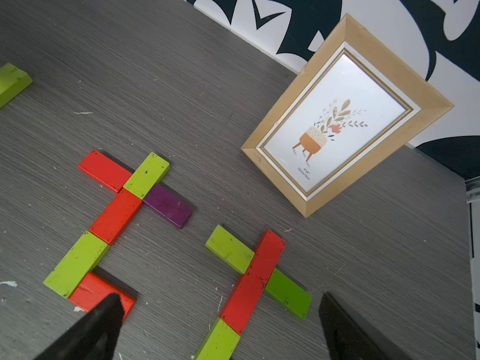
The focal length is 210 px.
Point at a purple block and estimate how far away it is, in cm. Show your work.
Position in the image: (161, 200)
Edges: (149, 191), (187, 219)
Span in pixels = √((187 − 149)² + (219 − 191)²) = 47 px
Real span ≈ 5.9 cm
Depth = focal length × real span / span in pixels = 210 × 5.9 / 47 = 26.4 cm
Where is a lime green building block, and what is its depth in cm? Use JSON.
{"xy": [2, 86], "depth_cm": 28.2}
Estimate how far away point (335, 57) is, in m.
0.237
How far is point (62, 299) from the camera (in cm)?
22.1
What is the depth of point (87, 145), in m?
0.289
